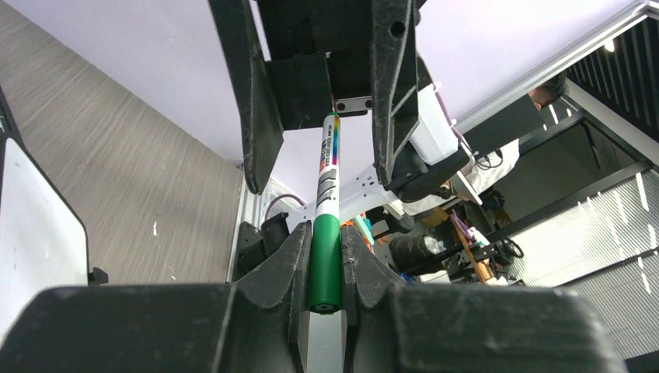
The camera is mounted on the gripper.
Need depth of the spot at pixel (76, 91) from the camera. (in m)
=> 0.584 m
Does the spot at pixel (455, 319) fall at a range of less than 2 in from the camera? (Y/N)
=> Y
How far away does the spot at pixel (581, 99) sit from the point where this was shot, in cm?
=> 455.4 cm
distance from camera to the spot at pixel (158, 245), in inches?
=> 21.6 in
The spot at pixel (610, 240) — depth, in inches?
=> 148.2 in
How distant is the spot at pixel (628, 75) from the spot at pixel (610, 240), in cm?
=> 184.6 cm
